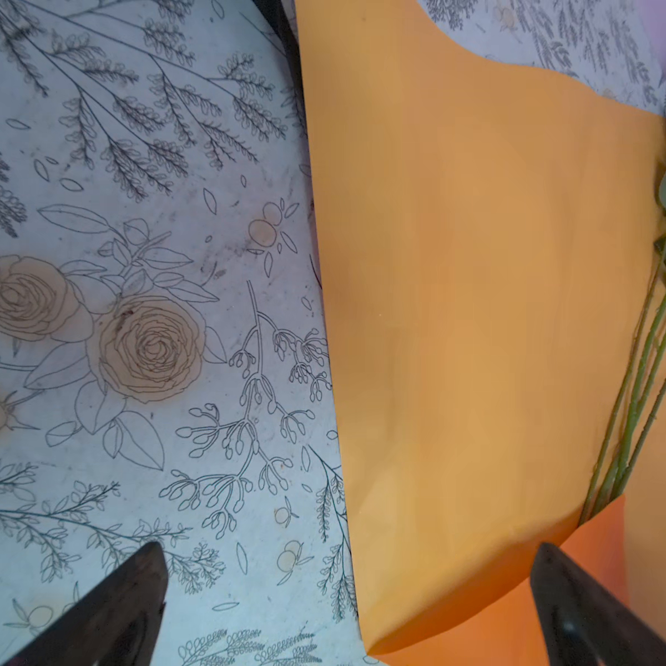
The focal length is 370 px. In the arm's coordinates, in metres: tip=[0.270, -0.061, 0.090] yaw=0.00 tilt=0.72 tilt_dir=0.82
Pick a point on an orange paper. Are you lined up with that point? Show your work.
Orange paper: pixel (486, 176)
Going straight down, the gripper lands at: (251, 479)
Gap right in the picture ≈ 0.148 m
Gap up in the picture ≈ 0.159 m
Picture right, in the arm's axes = (cos(yaw), sin(yaw)) = (cos(0.00), sin(0.00)) = (1.000, 0.000)
Picture up, in the arm's axes = (-sin(yaw), cos(yaw)) = (0.000, 1.000)
Move = gap right · picture right + gap up · picture up = 0.148 · (1.000, 0.000) + 0.159 · (0.000, 1.000) = (0.148, 0.159) m
Goal = tip + move = (0.270, -0.061) + (0.148, 0.159) = (0.418, 0.098) m
Length of the move = √(0.148² + 0.159²) = 0.217 m
Lined up (within 0.02 m)? 0.217 ≥ 0.02, so no
